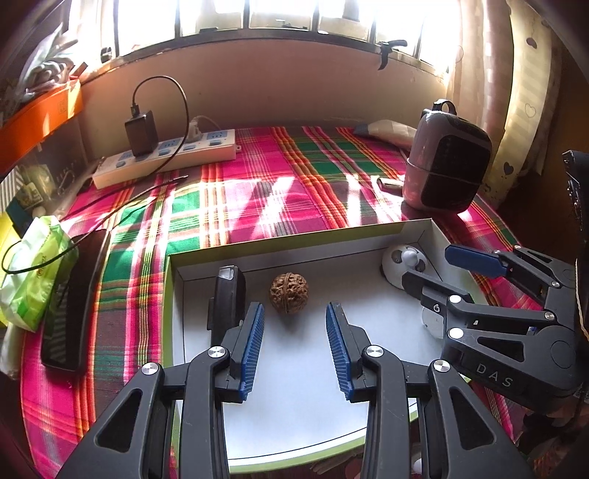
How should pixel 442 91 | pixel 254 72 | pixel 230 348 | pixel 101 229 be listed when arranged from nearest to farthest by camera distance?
pixel 230 348 < pixel 101 229 < pixel 254 72 < pixel 442 91

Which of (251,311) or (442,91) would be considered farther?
(442,91)

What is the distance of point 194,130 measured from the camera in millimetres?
297

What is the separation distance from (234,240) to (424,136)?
0.756ft

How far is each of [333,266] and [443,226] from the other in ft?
0.573

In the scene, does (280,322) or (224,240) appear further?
(224,240)

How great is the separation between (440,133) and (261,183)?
21.6cm

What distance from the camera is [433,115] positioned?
0.180 m

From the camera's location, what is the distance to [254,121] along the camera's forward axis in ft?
1.390

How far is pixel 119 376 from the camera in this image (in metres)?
0.114

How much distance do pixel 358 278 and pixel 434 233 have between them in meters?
0.094

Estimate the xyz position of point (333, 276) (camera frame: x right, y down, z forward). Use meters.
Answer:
(0.033, 0.022, 0.187)

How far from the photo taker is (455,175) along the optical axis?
0.208m

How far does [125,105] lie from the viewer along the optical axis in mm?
298

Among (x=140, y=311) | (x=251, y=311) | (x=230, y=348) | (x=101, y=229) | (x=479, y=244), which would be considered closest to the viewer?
(x=230, y=348)

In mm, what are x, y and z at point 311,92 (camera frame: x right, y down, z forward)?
(37, -338, 401)

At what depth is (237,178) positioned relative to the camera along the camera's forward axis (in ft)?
0.910

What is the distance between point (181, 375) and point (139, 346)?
10.7 cm

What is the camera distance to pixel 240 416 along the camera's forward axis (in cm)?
11.2

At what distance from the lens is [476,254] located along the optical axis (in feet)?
0.442

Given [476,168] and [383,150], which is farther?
[383,150]

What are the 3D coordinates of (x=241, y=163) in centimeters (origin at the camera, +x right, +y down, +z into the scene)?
(-7.6, -12.6, 30.5)

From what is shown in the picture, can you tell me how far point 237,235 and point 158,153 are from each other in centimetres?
21.0
